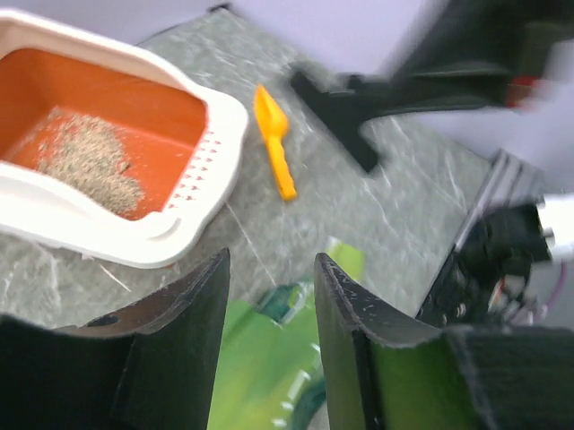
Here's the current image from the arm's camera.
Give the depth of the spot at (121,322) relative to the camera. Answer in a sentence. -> The depth at the spot at (121,322) is 75 mm.
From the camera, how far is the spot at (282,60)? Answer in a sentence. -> Along the camera's viewing axis, the spot at (282,60) is 759 mm out.
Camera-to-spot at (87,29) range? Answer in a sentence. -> The distance from the camera to the spot at (87,29) is 616 mm.
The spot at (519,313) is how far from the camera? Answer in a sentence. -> The depth at the spot at (519,313) is 526 mm.
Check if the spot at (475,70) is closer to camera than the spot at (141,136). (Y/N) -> Y
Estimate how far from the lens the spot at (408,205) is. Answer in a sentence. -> From the viewpoint of this photo, the spot at (408,205) is 606 mm away.
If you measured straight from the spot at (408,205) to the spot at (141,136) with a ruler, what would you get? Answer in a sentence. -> In the real scene, the spot at (408,205) and the spot at (141,136) are separated by 471 mm, point to point.
